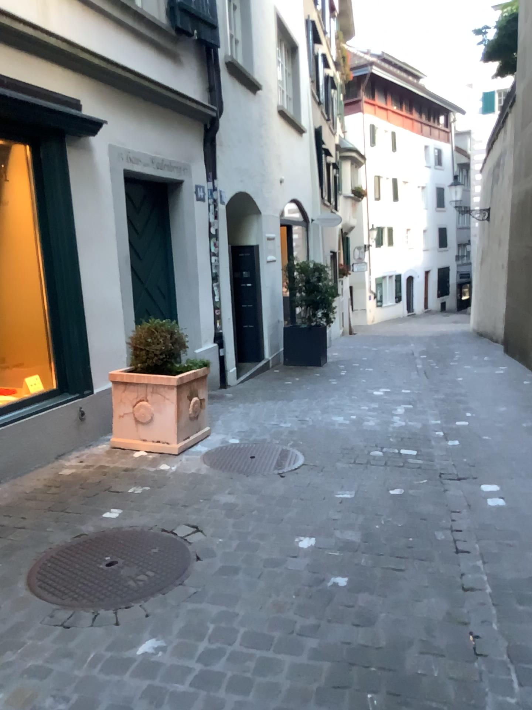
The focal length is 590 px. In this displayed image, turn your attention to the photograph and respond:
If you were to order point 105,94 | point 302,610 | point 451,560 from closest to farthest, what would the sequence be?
point 302,610
point 451,560
point 105,94

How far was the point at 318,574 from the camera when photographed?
7.99ft

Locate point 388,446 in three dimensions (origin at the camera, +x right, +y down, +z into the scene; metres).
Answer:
(0.91, 0.73, 4.32)

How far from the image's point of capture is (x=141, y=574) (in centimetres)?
249

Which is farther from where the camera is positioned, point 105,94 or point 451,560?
point 105,94

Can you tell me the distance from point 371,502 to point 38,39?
3.55 m

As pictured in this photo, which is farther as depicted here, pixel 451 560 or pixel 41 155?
pixel 41 155

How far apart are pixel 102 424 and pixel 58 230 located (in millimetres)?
1472

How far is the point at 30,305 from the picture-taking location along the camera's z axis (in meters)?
4.50

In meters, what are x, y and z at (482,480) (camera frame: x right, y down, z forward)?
(1.32, 0.80, 3.56)

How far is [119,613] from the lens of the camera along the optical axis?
2191mm

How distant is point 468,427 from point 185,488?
8.35 ft

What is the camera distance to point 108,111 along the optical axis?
4.54 m

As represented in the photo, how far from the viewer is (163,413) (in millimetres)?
4125

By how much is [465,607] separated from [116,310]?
11.6 ft

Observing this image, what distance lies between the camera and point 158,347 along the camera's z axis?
4.20 meters

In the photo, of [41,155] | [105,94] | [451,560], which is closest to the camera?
[451,560]

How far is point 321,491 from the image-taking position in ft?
11.2

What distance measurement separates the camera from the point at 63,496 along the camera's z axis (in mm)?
3348

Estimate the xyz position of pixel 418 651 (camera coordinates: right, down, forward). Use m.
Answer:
(0.50, 1.00, 1.93)

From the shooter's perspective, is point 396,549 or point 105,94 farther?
point 105,94

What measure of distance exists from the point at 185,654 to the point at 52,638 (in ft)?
1.59

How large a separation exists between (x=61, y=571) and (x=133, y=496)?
86 centimetres
